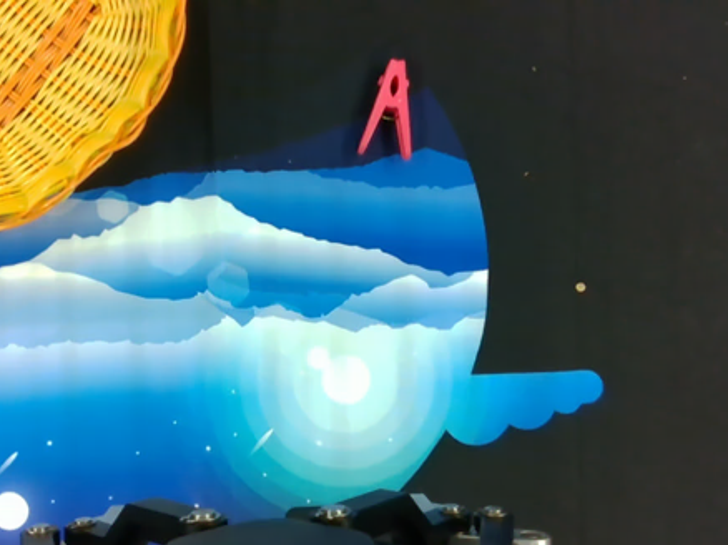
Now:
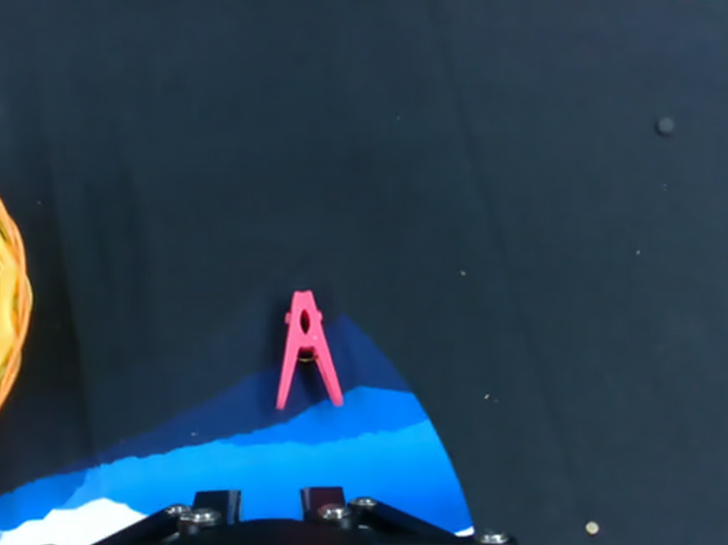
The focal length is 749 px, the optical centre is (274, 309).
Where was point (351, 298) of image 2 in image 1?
[436, 74]
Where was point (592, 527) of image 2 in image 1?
[581, 286]
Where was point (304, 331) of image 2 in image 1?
[392, 94]
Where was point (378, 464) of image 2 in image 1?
[426, 210]
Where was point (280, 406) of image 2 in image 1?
[360, 152]
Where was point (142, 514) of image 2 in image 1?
[242, 213]
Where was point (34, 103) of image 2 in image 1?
out of view
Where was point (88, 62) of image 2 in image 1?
out of view
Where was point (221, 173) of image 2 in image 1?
out of view
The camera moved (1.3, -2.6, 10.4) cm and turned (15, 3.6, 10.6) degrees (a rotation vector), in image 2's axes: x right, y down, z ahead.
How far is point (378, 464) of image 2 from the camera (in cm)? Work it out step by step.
Match in image 1: (426, 210)
Lens distortion: small
With the camera's turn undone = (426, 210) rotated by (-15, -3.6, -10.6) degrees = (375, 384)
Shift in y = 384 - 464 = -80 px
Pixels from centre = 384 - 309 = 75 px
Depth = (focal length · move down - pixels from centre · move ahead) / shift = (749 · (-2.6) - 75 · 10.4) / (-80) = (-1947.4 - 780) / (-80) = -2727.4 / (-80) = 34.1 cm
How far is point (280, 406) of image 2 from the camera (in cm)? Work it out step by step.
Match in image 1: (360, 152)
Lens distortion: small
With the camera's turn undone = (360, 152) rotated by (-15, -3.6, -10.6) degrees = (300, 341)
Shift in y = 341 - 406 = -65 px
Pixels from centre = 341 - 309 = 32 px
Depth = (focal length · move down - pixels from centre · move ahead) / shift = (749 · (-2.6) - 32 · 10.4) / (-65) = (-1947.4 - 332.8) / (-65) = -2280.2 / (-65) = 35.1 cm
